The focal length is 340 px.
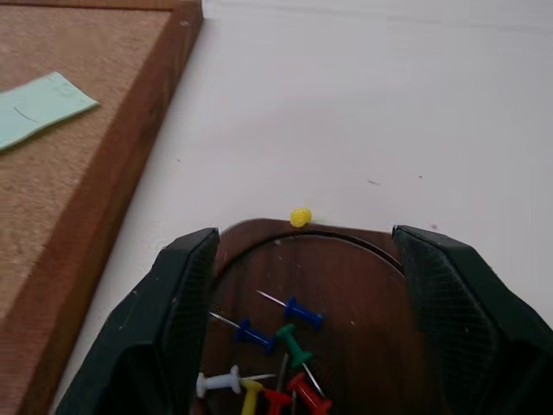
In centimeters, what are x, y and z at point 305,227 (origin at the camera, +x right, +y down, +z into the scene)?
(1.5, 0.9, 14.9)

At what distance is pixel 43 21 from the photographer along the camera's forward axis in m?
0.244

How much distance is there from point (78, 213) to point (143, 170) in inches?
1.59

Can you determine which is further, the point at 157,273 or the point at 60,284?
the point at 60,284

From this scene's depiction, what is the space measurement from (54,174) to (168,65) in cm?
10.0

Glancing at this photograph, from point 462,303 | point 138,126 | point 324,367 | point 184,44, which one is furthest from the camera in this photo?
point 184,44

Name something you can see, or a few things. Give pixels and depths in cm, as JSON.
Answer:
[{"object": "dark reddish-brown tray", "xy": [353, 276], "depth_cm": 13.6}, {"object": "yellow pin", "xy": [299, 218], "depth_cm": 14.9}]

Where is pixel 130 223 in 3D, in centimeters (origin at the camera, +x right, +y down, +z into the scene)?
(-6.3, 0.7, 15.0)

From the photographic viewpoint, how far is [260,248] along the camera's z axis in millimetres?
143

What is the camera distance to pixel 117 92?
0.628ft

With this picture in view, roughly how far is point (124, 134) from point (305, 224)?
10.1 cm

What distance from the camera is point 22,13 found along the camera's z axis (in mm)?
251

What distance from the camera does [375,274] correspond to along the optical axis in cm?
13.6

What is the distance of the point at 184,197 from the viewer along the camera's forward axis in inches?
6.33

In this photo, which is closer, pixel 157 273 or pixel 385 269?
pixel 157 273

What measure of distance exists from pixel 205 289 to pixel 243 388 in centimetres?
4.8

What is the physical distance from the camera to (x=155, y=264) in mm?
75

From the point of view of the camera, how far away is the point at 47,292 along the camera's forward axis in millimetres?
117
